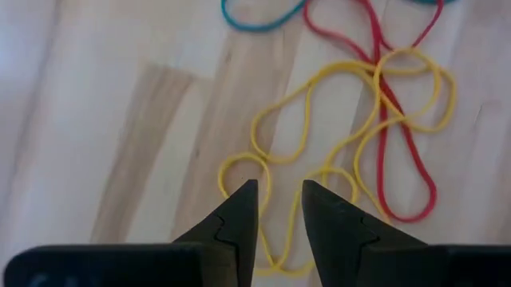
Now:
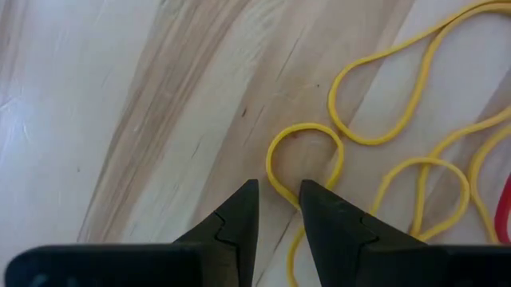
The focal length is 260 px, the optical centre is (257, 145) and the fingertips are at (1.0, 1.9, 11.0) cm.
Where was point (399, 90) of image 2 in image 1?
[295, 125]
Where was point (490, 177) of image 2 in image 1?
[368, 172]
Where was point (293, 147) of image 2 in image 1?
[234, 172]
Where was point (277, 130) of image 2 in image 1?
[221, 162]
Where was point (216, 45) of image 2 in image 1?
[174, 112]
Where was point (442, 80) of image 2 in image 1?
[320, 114]
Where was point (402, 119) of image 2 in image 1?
[301, 144]
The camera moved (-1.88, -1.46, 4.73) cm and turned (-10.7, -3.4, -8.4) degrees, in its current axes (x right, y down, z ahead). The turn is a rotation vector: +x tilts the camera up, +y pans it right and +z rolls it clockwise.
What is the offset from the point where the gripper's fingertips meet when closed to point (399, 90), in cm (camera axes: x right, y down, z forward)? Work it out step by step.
Same point in image 1: (295, 125)
Lens distortion: small
Corrected for the turn = (295, 125) rotated by (10.7, 3.4, 8.4) degrees = (319, 82)
Shift in x = 319 - 399 = -80 px
Pixels from centre = 319 - 257 = 62 px
Depth = (focal length * move right - pixels from centre * move ahead) / shift = (260 * (-1.88) - 62 * 4.73) / (-80) = (-488.8 - 293.26) / (-80) = -782.06 / (-80) = 9.8 cm
Right of the camera = (x - centre x) * depth / focal length = (399 - 257) * 9.8 / 260 = 5.4 cm
Down from the camera = (y - centre y) * depth / focal length = (90 - 145) * 9.8 / 260 = -2.1 cm
Offset = (right, down, depth) - fingertips = (5.4, -2.1, 9.8) - (1.0, 1.9, 11.0) = (4.4, -4.0, -1.2) cm
Is that point where the fingertips would close? no
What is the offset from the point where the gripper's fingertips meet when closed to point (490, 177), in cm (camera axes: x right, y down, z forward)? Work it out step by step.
Same point in image 1: (368, 172)
Lens distortion: small
Corrected for the turn = (368, 172) rotated by (10.7, 3.4, 8.4) degrees = (384, 141)
Shift in x = 384 - 490 = -106 px
Pixels from centre = 384 - 257 = 127 px
Depth = (focal length * move right - pixels from centre * move ahead) / shift = (260 * (-1.88) - 127 * 4.73) / (-106) = (-488.8 - 600.71) / (-106) = -1089.51 / (-106) = 10.3 cm
Right of the camera ≈ 9.4 cm
Down from the camera ≈ 1.3 cm
Offset = (right, down, depth) - fingertips = (9.4, 1.3, 10.3) - (1.0, 1.9, 11.0) = (8.4, -0.6, -0.7) cm
Is that point where the fingertips would close? no
